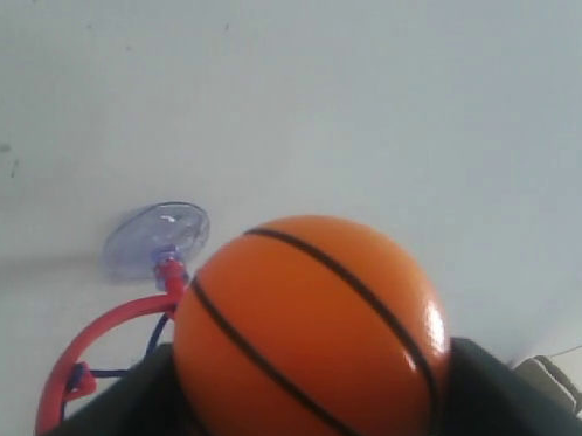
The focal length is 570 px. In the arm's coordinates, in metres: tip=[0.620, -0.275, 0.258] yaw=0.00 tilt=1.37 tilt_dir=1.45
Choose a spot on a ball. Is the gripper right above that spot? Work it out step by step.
Ball: pixel (312, 361)
Where the gripper would land: (320, 408)
Gap right in the image ≈ -0.012 m
Gap up in the image ≈ -0.009 m (measured in the arm's xy plane; from this camera angle, the point appears above the landing spot)
Image right, in the arm's axes = (cos(yaw), sin(yaw)) = (cos(0.00), sin(0.00)) = (1.000, 0.000)
Image up, in the arm's axes = (-sin(yaw), cos(yaw)) = (0.000, 1.000)
Move = gap right * image right + gap up * image up = -0.012 * (1.000, 0.000) + (-0.009) * (0.000, 1.000) = (-0.012, -0.009) m
Target = tip + move = (0.620, -0.275) + (-0.012, -0.009) = (0.608, -0.284) m
Length of the move = sqrt((-0.012)^2 + (-0.009)^2) = 0.015 m
Lined up (within 0.02 m)? 0.015 < 0.02, so yes
